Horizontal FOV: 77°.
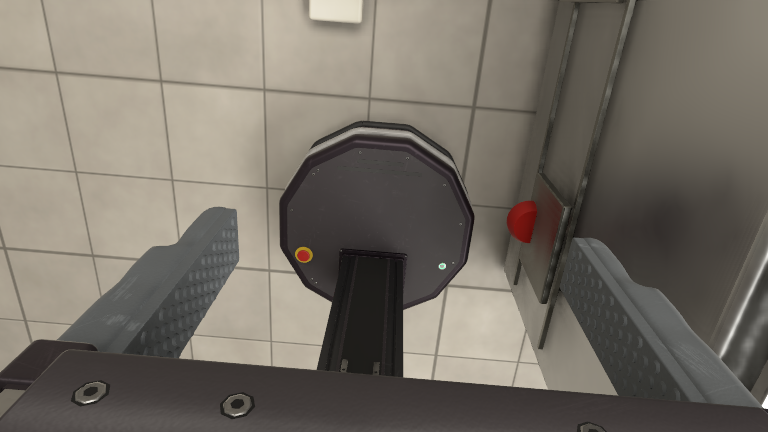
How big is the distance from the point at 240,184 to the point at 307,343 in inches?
25.06

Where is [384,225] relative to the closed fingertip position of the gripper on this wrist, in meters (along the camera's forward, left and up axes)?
(1.088, 0.005, -0.014)

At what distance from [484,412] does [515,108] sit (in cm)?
139.3

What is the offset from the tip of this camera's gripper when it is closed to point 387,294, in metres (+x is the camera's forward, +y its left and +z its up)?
(0.953, -0.002, -0.171)

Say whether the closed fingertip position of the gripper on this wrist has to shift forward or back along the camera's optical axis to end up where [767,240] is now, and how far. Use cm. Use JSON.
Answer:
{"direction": "forward", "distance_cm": 35.1}

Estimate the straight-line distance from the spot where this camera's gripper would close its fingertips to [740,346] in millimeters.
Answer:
599

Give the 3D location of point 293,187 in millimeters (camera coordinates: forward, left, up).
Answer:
(1219, 229, 72)

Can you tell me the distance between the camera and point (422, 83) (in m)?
1.354

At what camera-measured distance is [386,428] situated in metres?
0.066

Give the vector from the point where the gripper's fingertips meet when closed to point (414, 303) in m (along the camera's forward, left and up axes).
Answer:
(1.186, -0.079, -0.234)

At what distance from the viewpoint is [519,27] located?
128.5cm

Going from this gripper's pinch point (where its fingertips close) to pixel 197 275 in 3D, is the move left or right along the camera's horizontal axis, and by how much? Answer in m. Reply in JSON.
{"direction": "left", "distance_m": 0.056}

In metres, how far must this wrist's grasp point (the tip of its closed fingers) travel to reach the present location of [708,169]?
0.605

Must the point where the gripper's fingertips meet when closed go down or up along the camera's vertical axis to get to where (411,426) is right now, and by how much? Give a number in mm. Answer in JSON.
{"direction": "down", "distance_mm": 18}

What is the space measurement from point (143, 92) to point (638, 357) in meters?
1.537

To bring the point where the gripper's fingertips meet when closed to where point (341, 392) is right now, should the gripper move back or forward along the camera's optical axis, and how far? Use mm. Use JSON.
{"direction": "back", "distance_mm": 92}

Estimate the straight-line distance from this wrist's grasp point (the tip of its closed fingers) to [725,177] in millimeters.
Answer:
580

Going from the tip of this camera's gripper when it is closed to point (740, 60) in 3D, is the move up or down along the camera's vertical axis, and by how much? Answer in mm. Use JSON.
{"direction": "up", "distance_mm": 195}

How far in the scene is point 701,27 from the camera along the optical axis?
64.7cm

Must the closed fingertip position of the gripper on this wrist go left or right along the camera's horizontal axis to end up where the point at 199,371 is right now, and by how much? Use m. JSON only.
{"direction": "left", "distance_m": 0.034}
